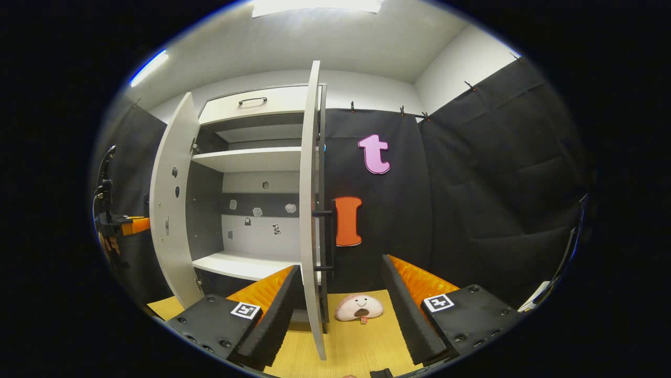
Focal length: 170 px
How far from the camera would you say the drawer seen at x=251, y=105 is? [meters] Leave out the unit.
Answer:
0.473
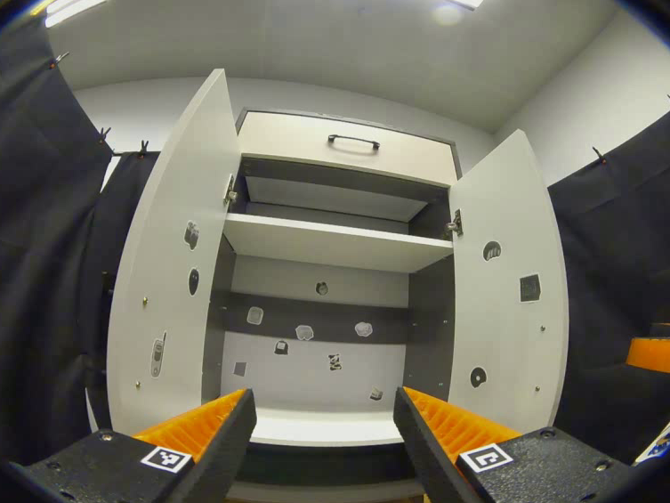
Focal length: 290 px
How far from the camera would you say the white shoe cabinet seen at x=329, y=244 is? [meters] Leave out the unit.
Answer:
0.616
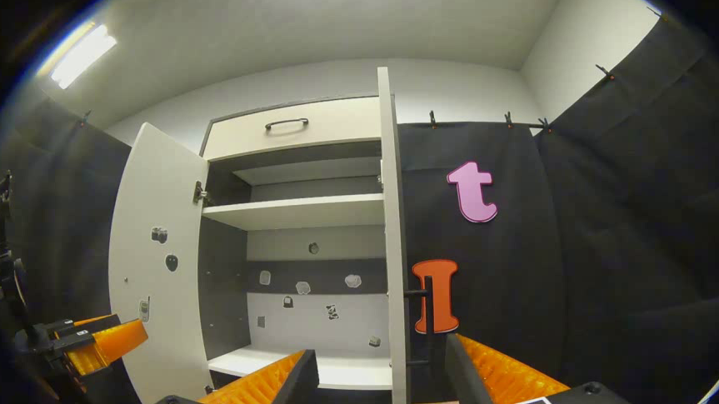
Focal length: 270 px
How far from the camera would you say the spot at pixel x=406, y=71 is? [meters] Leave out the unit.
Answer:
1.963
